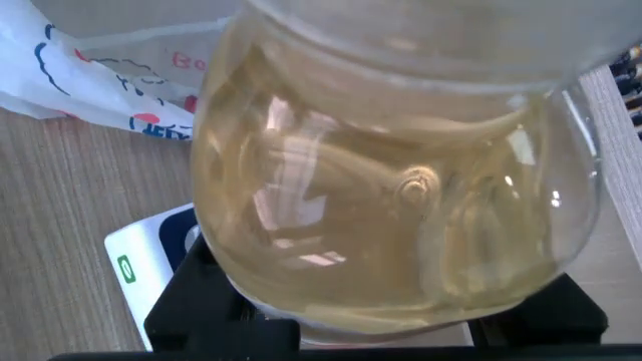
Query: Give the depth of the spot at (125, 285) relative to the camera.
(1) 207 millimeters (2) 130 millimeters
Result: 1
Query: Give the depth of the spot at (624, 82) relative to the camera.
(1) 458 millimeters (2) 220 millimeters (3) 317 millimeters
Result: 2
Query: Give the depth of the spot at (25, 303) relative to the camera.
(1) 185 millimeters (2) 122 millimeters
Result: 1
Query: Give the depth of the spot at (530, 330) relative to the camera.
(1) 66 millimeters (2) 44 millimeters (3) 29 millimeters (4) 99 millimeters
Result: 1
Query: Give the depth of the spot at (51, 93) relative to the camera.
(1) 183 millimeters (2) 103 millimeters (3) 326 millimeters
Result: 1
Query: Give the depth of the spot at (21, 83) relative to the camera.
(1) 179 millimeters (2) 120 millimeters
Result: 1
